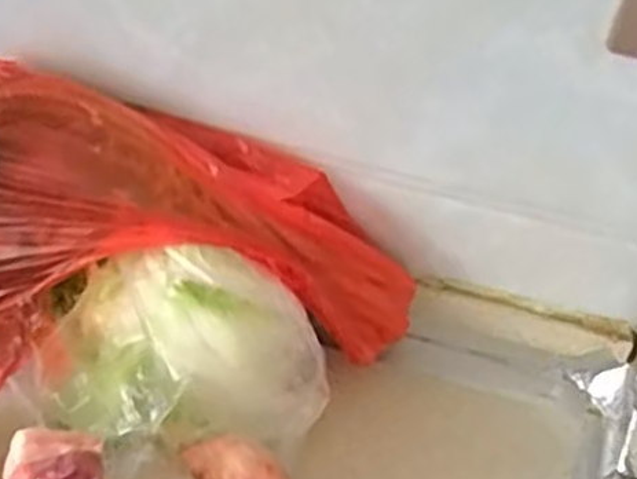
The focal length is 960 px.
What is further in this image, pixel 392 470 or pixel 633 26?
pixel 392 470

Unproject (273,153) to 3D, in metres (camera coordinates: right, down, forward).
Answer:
(-0.035, -0.066, 0.741)

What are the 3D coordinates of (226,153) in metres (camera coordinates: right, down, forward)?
(-0.070, -0.066, 0.732)

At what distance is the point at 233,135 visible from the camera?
740 millimetres

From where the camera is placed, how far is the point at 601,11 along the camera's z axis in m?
0.626

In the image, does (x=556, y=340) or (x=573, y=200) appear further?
(x=556, y=340)

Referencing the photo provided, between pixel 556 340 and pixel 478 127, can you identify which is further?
pixel 556 340

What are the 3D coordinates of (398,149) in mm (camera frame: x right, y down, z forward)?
(59, -67, 723)

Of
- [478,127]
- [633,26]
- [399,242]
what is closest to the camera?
[633,26]

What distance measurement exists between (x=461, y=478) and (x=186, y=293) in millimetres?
246

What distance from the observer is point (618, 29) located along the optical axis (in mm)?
627

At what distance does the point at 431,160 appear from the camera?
721 millimetres

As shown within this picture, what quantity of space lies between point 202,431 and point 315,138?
0.232 metres

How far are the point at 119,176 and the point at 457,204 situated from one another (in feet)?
0.845

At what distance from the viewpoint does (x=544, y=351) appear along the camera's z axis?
0.808 meters

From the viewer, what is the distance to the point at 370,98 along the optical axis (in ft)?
2.301

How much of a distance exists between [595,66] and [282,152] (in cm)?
23.8

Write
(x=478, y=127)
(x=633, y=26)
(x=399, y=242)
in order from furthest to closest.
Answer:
(x=399, y=242) > (x=478, y=127) > (x=633, y=26)

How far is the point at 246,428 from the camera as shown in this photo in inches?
27.27

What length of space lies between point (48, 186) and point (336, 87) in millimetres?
229

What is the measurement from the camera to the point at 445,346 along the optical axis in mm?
822

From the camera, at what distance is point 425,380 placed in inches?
31.46

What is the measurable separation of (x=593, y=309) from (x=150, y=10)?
41.3 centimetres
